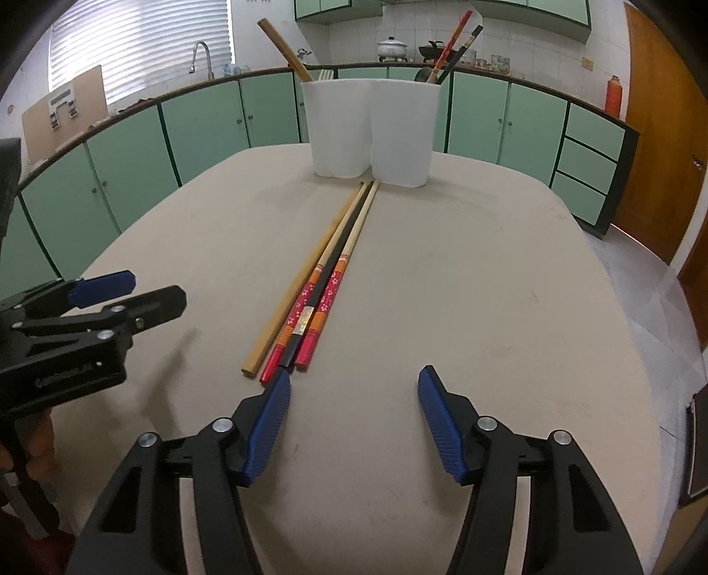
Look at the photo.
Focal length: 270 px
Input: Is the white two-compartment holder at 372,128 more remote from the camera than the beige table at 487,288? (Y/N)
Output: Y
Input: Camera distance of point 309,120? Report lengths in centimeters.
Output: around 25.3 cm
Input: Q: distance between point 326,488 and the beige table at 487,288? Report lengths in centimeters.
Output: around 14.9 cm
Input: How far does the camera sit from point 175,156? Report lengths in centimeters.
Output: around 105.9 cm
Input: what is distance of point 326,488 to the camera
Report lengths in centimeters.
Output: around 8.9 cm
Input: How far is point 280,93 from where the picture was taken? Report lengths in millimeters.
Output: around 1322 mm
